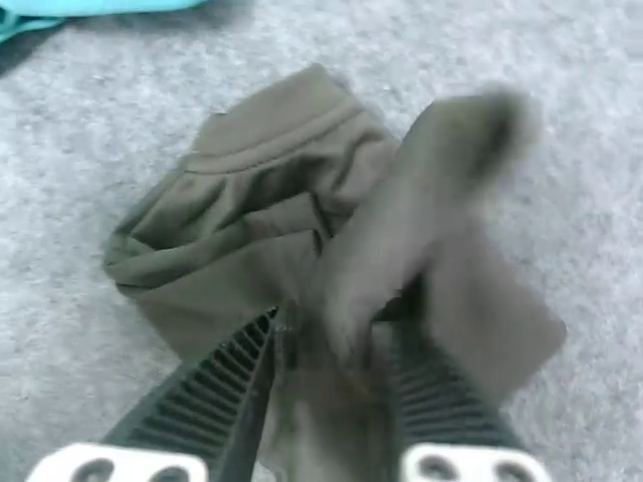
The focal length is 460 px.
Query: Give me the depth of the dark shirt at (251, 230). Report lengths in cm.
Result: 18.8cm
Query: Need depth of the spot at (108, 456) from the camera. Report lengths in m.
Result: 0.072m
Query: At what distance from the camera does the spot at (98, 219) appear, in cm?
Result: 20.4cm
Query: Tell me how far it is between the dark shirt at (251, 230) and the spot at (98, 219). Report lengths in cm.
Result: 7.2cm
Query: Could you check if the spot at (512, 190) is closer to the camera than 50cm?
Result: Yes
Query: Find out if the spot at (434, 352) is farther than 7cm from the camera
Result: Yes
